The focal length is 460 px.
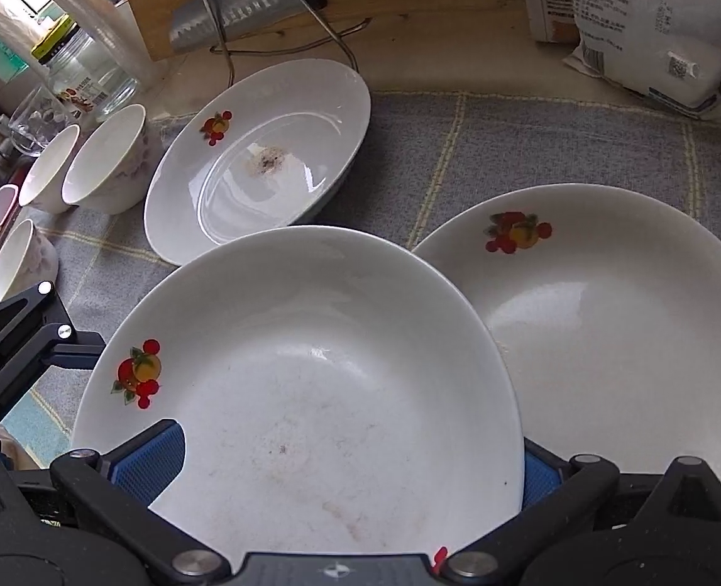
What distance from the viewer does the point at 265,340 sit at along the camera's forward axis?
16.7 centimetres

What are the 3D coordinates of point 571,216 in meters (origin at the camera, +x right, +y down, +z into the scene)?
(0.094, -0.034, 0.191)

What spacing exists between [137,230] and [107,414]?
0.250m

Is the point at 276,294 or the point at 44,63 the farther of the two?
the point at 44,63

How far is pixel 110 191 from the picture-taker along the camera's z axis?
34.7cm

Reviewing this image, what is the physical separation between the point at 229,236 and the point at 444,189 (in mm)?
144

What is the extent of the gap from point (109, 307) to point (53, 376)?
0.293 ft

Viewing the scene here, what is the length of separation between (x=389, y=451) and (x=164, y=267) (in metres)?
0.251

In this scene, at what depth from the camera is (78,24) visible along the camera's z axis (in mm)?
416

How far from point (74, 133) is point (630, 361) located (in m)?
0.560

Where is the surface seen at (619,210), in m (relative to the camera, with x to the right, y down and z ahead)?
(0.111, -0.036, 0.177)

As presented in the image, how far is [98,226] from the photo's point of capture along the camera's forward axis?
15.91 inches

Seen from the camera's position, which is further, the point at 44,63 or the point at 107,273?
the point at 44,63

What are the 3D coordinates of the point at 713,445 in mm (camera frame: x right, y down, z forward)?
(146, 59, 143)

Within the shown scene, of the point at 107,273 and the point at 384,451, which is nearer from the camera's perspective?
the point at 384,451

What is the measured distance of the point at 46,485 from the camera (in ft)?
0.250

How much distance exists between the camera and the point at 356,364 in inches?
6.09

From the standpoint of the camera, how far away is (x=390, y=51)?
1.110 feet

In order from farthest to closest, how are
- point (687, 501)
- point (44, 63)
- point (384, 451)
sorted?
point (44, 63) → point (384, 451) → point (687, 501)

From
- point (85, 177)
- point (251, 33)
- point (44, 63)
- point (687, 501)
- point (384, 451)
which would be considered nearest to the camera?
point (687, 501)

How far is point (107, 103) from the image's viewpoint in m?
0.518

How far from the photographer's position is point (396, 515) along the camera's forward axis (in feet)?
0.424

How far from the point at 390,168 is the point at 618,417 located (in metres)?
0.190
